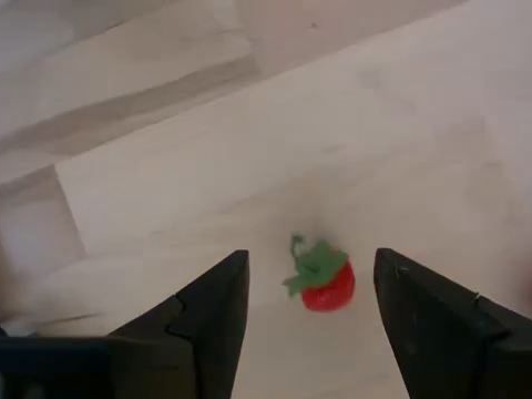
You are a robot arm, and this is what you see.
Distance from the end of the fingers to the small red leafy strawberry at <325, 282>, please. 44 millimeters
